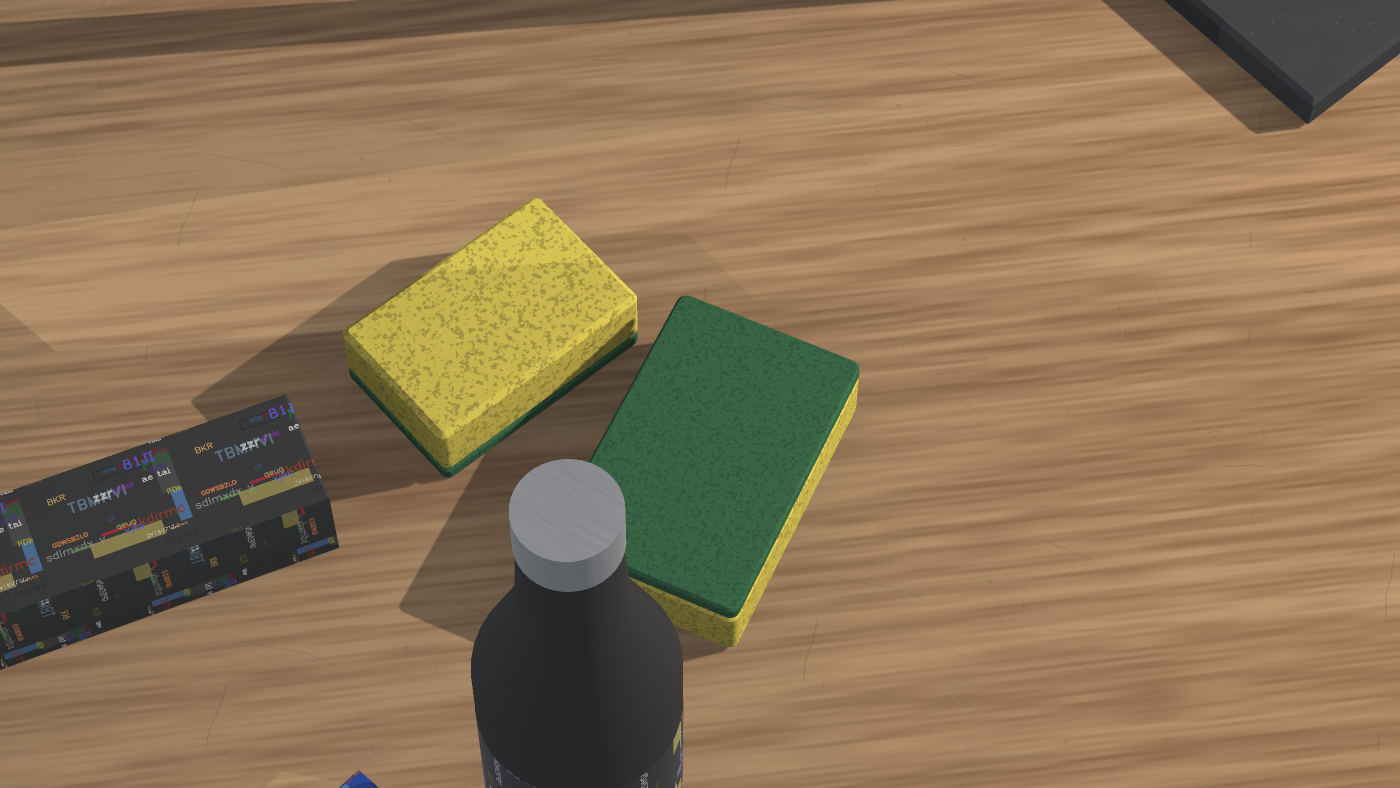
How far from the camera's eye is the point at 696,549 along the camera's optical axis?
3.417 feet

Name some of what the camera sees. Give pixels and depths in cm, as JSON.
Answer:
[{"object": "sponge", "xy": [721, 459], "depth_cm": 105.8}]

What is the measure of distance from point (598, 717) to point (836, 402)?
22.5cm

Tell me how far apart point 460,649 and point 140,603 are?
106 millimetres

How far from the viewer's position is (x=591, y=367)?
1.103 meters

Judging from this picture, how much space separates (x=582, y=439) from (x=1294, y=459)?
0.244m

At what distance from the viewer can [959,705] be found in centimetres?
104.6

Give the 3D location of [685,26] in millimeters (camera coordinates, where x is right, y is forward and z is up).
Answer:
(-5, 1183, 136)

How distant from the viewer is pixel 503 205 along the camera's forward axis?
1.143 meters

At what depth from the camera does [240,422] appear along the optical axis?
105.5 cm

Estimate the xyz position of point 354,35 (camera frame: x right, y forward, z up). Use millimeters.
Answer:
(-128, 1180, 133)

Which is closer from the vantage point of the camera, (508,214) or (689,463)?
(689,463)

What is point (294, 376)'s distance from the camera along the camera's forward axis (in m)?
1.107

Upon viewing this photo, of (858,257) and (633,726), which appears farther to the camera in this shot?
(858,257)

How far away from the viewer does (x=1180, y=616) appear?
1063 millimetres

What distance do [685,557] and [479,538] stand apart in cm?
7.8

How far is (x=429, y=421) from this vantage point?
1065 mm

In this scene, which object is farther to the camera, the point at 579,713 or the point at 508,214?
the point at 508,214
